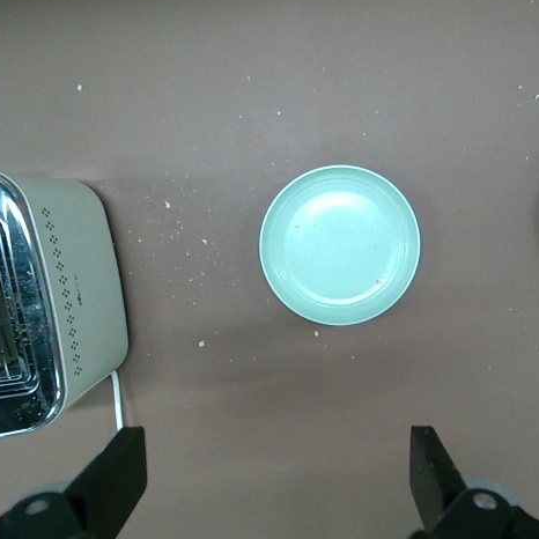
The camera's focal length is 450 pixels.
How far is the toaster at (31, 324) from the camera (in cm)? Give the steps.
True size ≈ 24.2 cm
Endpoints: (31, 176), (31, 430)
Size in the image = 430 − 176 = 254 px
Depth = focal length × true size ÷ size in the image = 450 × 24.2 ÷ 254 = 42.9 cm
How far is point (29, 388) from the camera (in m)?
0.409
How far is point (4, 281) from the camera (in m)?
0.395
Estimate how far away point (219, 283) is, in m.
0.583
